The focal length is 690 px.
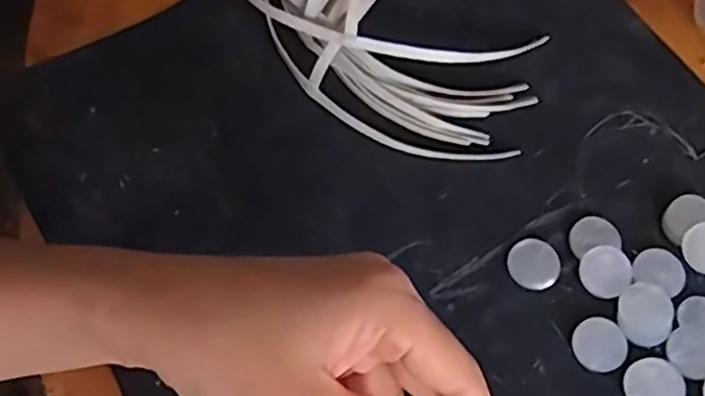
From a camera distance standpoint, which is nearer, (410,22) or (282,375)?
(282,375)

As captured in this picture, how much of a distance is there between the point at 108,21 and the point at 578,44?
26.9 cm

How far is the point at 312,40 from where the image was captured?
37.2cm

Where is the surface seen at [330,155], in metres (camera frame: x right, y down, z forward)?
(-0.012, -0.022, 0.364)

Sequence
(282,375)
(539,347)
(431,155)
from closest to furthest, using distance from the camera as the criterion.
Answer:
(282,375) → (539,347) → (431,155)

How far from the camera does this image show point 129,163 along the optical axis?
0.36 meters

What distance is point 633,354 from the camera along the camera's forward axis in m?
0.33

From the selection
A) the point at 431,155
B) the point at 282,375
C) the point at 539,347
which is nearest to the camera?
the point at 282,375

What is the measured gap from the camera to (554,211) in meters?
0.36

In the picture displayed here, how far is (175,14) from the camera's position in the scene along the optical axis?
15.49 inches

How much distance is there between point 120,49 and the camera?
386 mm

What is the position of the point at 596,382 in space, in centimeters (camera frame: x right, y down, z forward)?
(11.4, 8.6, 32.4)

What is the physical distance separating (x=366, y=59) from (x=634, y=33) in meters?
0.16

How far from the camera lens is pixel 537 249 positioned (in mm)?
348

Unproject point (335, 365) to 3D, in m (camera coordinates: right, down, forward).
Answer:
(-0.005, 0.051, 0.211)

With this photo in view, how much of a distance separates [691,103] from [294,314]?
0.946ft

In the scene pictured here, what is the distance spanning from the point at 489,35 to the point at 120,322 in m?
0.27

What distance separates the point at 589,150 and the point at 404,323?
0.21 meters

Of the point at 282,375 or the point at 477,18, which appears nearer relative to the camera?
the point at 282,375

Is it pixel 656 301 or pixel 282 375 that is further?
pixel 656 301

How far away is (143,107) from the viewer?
37.0 cm

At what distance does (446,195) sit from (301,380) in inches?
7.00

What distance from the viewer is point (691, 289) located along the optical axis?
1.116 ft
